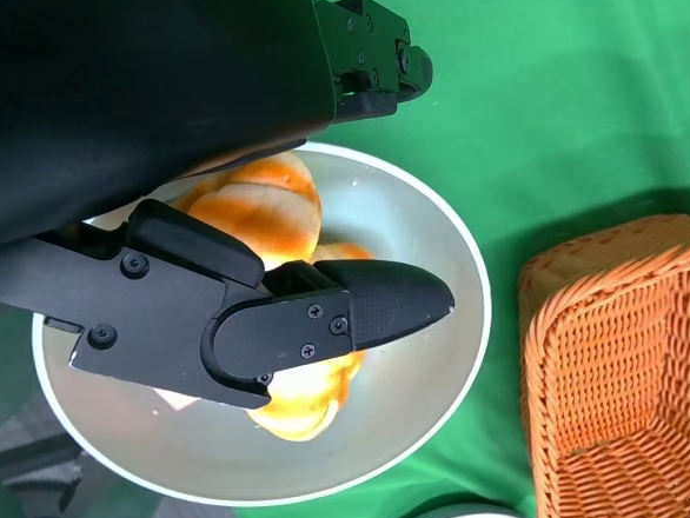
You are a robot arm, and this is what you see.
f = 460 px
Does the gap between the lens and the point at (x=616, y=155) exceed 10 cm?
Yes
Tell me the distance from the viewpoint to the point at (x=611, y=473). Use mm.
Roughly 413 mm
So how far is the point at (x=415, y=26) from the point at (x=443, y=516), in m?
Roughly 0.414 m
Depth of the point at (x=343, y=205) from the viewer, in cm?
Roughly 27.3 cm
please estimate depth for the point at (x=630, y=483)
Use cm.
Roughly 40.7 cm
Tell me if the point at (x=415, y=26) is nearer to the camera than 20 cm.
No
